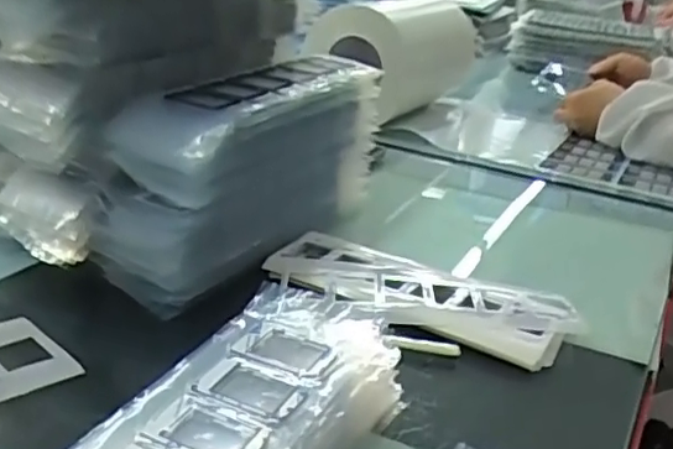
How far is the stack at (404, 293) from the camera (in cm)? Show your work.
Edges: (271, 254), (577, 335)
Actual size ≈ 25.1 cm
Size in pixels = √((577 − 271)² + (335 − 254)²) = 317 px
Focal length ≈ 720 px
Depth = focal length × actual size / size in pixels = 720 × 25.1 / 317 = 57.0 cm
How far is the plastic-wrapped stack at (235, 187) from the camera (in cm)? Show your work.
Edges: (90, 244), (379, 76)
Actual size ≈ 29.0 cm
Size in pixels = √((379 − 90)² + (244 − 76)²) = 334 px
Depth = focal length × actual size / size in pixels = 720 × 29.0 / 334 = 62.5 cm
